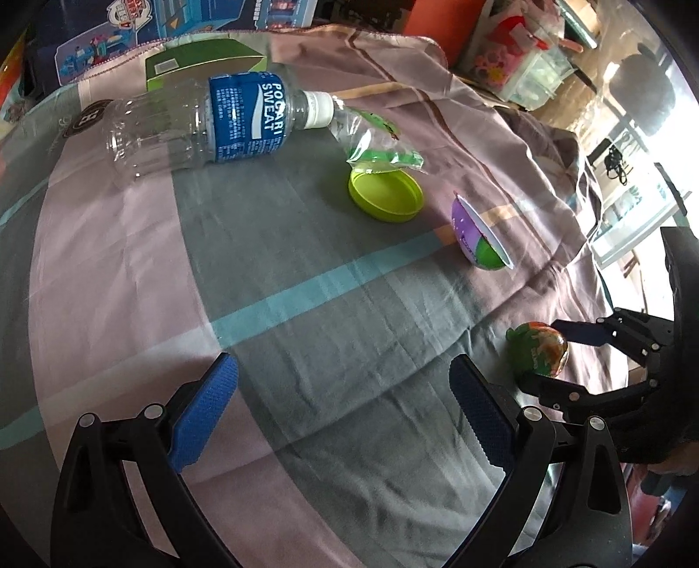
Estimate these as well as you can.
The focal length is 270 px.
pixel <510, 296> observed depth - 17.9 cm.
depth at pixel <312, 215> - 16.2 cm.
camera-to-pixel <540, 431> distance - 5.3 cm.
lens-to-pixel <531, 344> distance - 14.6 cm.
3D dist pixel <510, 296> to pixel <312, 215> - 15.9 cm.
